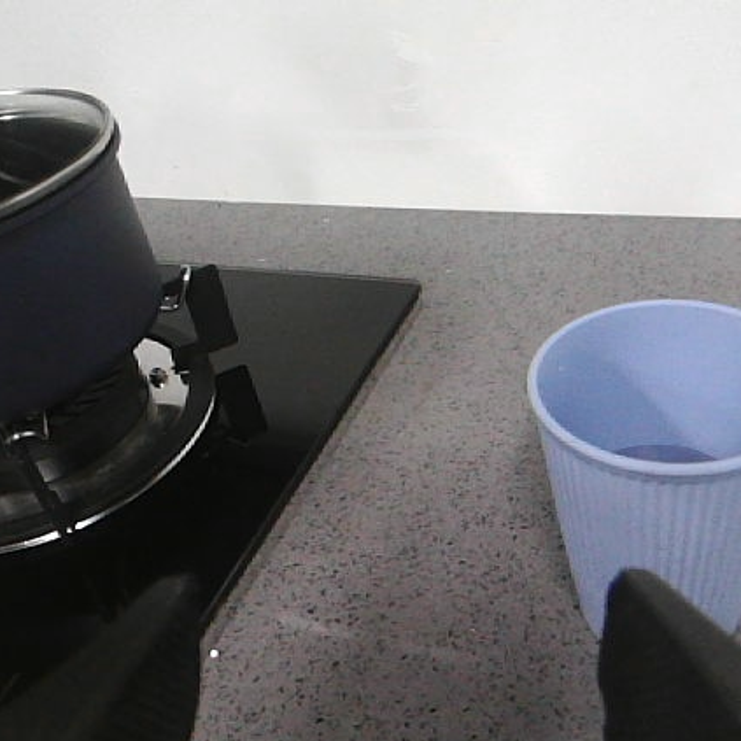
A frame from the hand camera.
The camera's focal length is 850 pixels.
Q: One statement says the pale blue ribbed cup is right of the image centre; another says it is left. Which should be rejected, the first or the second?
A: the second
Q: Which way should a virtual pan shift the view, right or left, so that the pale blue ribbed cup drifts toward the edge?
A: left
